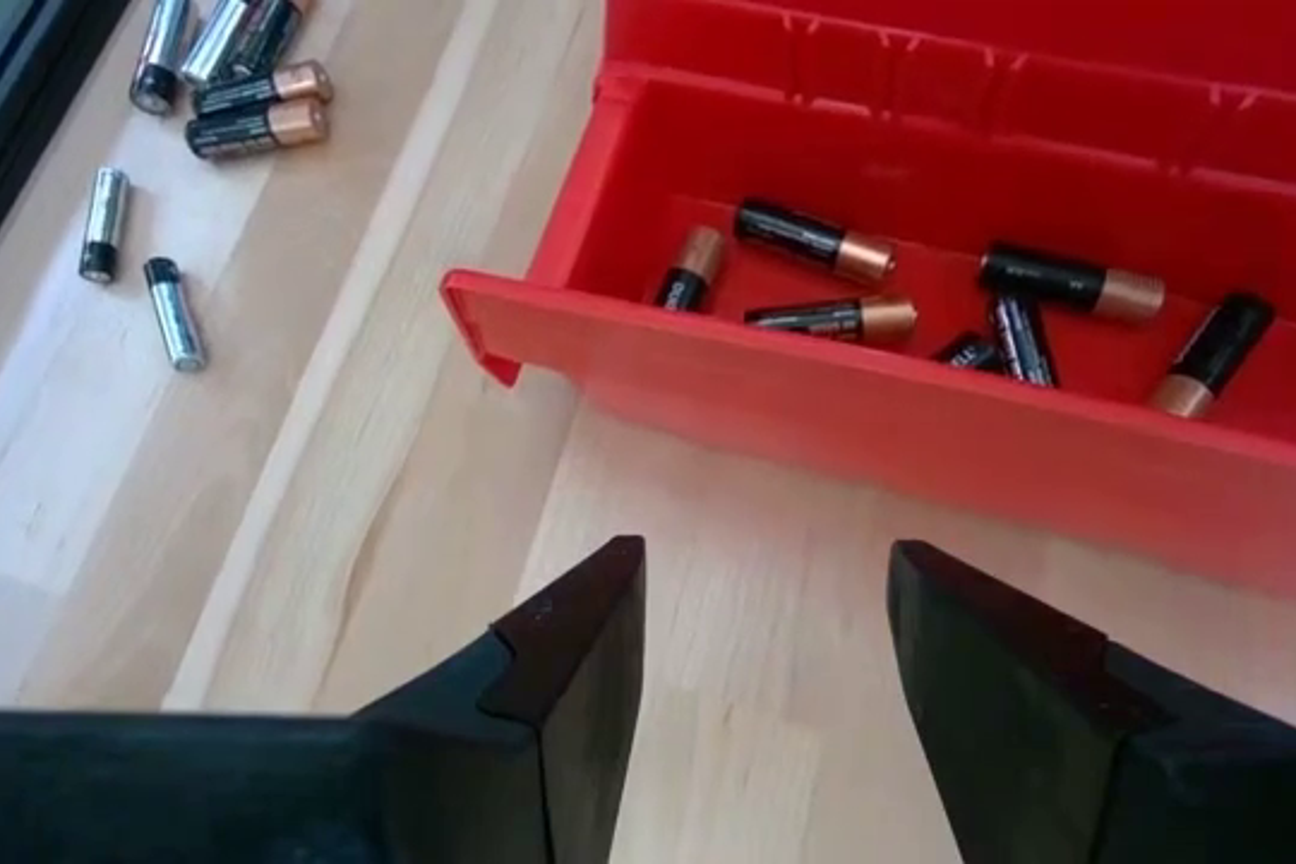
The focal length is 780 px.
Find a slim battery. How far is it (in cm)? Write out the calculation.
Position in the image: (301, 82)
Edge pixels: (196, 96), (329, 80)
Span in the image = √((329 − 196)² + (96 − 80)²) = 134 px
Actual span ≈ 4.9 cm
Depth = focal length × actual span ÷ span in the image = 780 × 4.9 ÷ 134 = 28.5 cm
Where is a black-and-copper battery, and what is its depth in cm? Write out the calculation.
Position in the image: (793, 231)
Edge pixels: (738, 214), (892, 269)
Span in the image = √((892 − 738)² + (269 − 214)²) = 164 px
Actual span ≈ 4.9 cm
Depth = focal length × actual span ÷ span in the image = 780 × 4.9 ÷ 164 = 23.3 cm
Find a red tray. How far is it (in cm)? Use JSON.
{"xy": [1186, 142], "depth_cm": 17.6}
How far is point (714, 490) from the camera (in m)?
0.228
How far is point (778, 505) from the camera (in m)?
0.224
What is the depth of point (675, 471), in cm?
23.1
